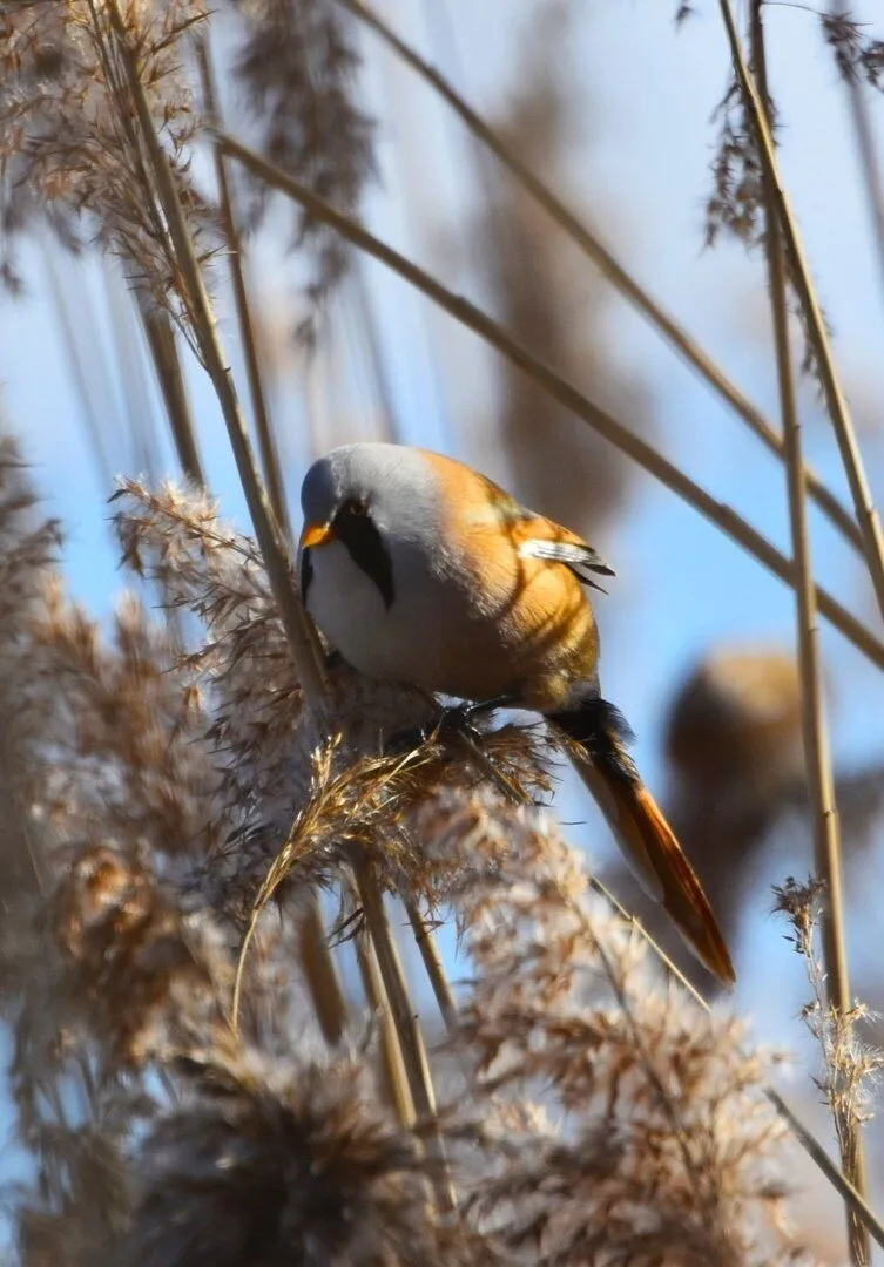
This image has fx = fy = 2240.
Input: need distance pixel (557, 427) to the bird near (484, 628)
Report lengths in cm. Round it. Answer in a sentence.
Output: Pixel (557, 427) and the bird near (484, 628) sit about 14cm from each other.
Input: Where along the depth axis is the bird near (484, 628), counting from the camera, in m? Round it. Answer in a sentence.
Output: The z-distance from the camera to the bird near (484, 628) is 0.45m.
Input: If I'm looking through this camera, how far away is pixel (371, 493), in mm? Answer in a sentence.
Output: The distance from the camera to pixel (371, 493) is 449mm.
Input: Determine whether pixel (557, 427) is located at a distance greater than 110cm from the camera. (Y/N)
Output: N.
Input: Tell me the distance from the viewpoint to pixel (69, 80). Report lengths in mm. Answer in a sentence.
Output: The distance from the camera to pixel (69, 80) is 376mm.
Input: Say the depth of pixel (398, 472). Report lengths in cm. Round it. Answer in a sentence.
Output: Pixel (398, 472) has a depth from the camera of 46cm.
